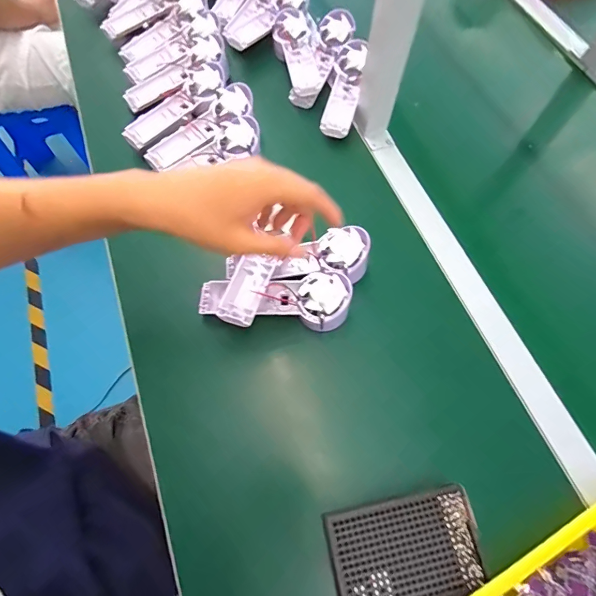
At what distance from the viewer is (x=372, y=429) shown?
503mm

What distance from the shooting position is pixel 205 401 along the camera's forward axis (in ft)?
1.690

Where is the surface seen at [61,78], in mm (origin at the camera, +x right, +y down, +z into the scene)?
(-585, -544, 907)

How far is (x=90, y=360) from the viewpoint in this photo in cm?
112.1

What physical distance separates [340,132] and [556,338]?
69.0 cm

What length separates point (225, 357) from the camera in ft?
1.733

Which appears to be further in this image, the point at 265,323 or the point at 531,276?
the point at 531,276

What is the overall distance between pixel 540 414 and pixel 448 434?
4.15 inches

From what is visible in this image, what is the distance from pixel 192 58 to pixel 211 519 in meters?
0.667

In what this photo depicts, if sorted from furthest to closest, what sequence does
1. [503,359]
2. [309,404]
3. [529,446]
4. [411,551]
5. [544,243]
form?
1. [544,243]
2. [309,404]
3. [503,359]
4. [529,446]
5. [411,551]

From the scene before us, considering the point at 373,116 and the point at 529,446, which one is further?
the point at 373,116

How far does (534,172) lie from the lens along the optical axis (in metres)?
0.864

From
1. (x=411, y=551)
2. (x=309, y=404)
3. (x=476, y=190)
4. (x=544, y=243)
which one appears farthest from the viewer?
(x=476, y=190)

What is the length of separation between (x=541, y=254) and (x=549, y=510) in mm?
692

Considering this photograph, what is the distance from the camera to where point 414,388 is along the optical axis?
20.00 inches

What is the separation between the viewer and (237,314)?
40.6cm

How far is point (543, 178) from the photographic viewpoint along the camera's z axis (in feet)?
2.811

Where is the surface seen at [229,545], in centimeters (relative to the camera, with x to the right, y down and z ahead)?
(-8.4, 30.6, 45.3)

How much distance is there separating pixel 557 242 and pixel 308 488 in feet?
2.613

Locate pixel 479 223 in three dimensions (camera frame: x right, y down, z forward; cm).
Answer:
(48.4, -19.8, 97.7)

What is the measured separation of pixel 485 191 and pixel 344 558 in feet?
3.002

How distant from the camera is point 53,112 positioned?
38.55 inches
